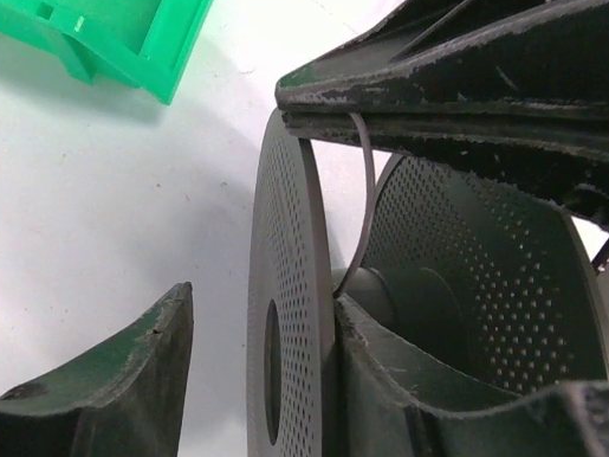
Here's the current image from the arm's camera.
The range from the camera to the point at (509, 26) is 8.5 cm.
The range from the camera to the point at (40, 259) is 27.6 cm.
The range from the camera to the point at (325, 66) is 12.9 cm.
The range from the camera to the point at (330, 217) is 31.0 cm.
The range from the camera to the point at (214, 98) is 30.6 cm.
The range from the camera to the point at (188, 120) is 30.1 cm.
